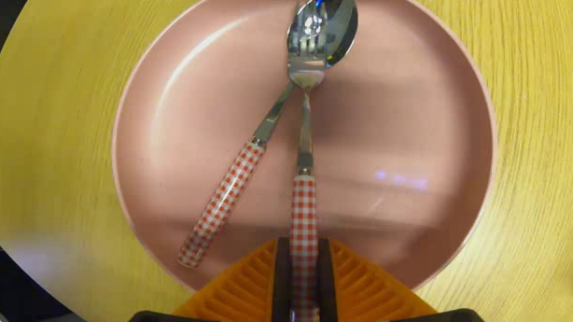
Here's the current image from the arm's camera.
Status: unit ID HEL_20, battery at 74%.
1. Measure the point at (543, 57) to the fork at (235, 189), straight line.
21.6cm
2. how far away is point (121, 281) from the camera in this shot
18.9cm
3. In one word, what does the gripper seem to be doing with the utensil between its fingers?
Grasping
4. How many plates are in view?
There is one plate.
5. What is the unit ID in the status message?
HEL_20
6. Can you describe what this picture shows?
A pink plate sits on a yellowish wood-grain surface, with a fork and a spoon that have red and white checked handles. The orange and black gripper at the bottom of the view is at the handle of the fork, whose head overlaps the spoon.
